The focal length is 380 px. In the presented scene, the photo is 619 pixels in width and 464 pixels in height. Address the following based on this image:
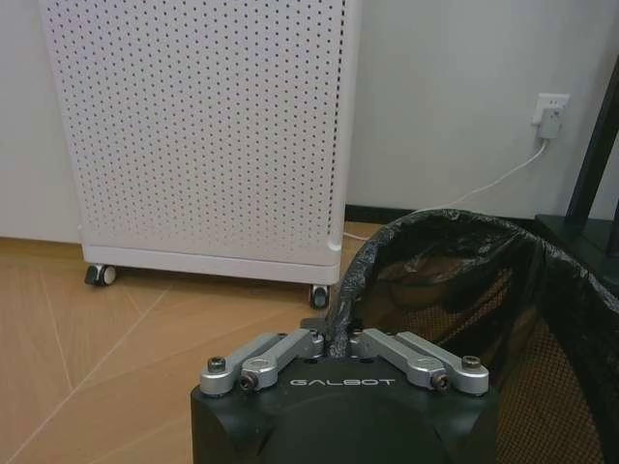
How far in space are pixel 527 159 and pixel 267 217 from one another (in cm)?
87.2

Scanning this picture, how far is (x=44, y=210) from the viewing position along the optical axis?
0.835 m

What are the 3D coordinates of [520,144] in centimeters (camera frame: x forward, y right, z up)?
(113.5, 63.0, 28.4)

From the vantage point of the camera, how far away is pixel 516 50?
1.041 m

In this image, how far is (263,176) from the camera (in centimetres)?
70.6

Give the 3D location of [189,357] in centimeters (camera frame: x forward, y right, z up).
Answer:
(66.0, -21.1, -20.5)

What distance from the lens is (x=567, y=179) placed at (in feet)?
3.800

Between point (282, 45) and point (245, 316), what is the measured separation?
50.4cm

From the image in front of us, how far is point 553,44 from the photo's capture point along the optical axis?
3.363ft

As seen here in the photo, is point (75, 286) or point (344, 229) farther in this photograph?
point (344, 229)

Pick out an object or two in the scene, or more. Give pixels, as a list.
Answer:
- trash bin (464, 290)

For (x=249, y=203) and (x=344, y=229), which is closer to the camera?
(x=249, y=203)

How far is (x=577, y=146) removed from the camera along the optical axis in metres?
1.118

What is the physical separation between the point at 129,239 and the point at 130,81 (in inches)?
12.22

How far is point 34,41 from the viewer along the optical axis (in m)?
0.698

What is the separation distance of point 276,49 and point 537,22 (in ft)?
2.676

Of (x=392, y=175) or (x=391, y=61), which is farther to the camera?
(x=392, y=175)

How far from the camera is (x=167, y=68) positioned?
649 mm
